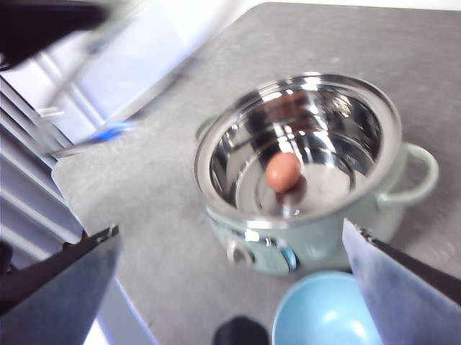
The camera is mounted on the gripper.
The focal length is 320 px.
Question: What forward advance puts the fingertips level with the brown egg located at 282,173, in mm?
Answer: Around 264 mm

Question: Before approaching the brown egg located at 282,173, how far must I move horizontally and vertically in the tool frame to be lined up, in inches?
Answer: 2.3 in right, 3.1 in down

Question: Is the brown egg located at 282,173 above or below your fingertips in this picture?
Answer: Above

